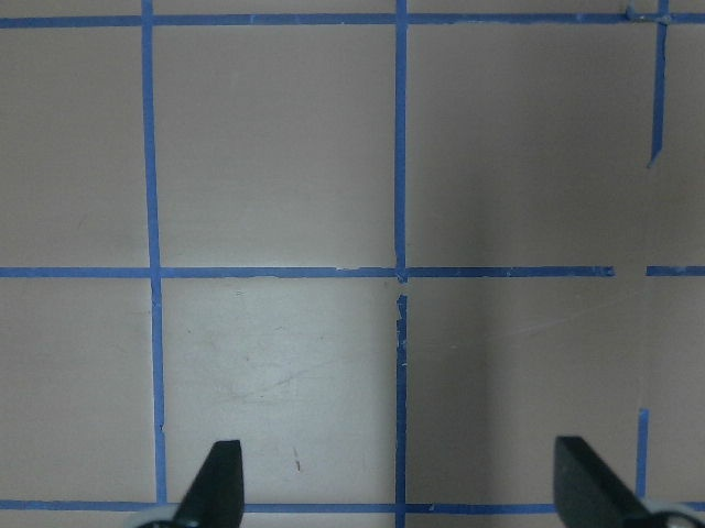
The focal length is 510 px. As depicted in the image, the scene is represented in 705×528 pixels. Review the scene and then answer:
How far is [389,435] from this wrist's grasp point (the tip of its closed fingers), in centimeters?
36.6

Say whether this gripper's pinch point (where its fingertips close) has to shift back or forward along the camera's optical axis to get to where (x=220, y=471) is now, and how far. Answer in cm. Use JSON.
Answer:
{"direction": "back", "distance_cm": 3.3}

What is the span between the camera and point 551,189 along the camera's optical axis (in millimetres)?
487

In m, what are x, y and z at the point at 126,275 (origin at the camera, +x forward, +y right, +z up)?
(0.499, -0.224, -0.009)

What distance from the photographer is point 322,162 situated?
488mm

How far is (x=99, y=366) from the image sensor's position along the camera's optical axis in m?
0.506

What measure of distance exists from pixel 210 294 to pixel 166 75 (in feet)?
0.697

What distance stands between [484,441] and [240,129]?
0.387 meters

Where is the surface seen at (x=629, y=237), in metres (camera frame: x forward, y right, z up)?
(0.490, 0.263, 0.028)

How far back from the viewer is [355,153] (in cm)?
48.7

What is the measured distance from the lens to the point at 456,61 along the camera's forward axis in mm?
479

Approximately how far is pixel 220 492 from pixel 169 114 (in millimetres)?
437

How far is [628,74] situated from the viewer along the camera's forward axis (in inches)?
18.84

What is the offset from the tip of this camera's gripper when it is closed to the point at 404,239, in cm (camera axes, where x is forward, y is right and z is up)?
(33.3, 3.5, 8.3)

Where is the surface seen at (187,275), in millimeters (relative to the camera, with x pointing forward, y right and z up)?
(498, -163, -9)

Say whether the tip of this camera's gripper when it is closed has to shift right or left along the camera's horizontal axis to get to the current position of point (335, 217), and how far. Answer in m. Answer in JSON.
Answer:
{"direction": "left", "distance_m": 0.032}

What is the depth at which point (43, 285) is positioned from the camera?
0.500 meters

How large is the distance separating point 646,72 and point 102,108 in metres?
0.515

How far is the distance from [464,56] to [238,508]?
450 mm

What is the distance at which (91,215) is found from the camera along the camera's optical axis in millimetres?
495

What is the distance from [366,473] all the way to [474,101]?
14.89 inches

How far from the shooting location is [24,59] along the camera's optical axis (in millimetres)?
483
